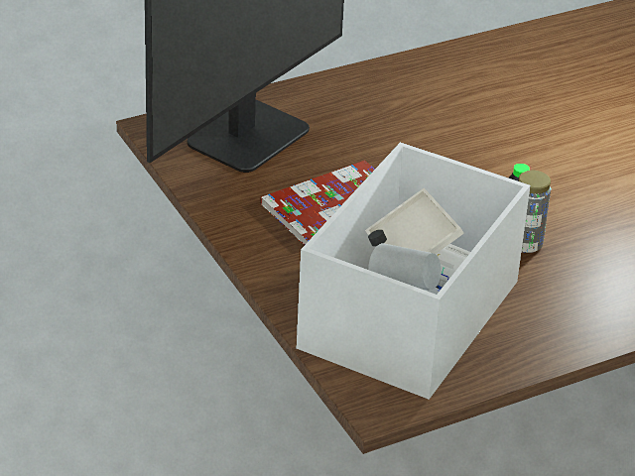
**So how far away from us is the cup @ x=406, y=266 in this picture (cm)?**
315cm.

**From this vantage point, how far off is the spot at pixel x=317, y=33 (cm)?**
390cm.

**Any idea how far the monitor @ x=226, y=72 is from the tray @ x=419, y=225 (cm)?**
59cm.

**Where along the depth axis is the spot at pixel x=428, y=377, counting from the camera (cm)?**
321cm.

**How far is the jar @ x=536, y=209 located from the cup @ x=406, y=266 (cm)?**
45cm.

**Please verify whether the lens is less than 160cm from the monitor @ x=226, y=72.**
No.

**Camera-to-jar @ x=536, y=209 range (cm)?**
351cm.

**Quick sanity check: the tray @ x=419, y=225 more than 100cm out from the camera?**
Yes.

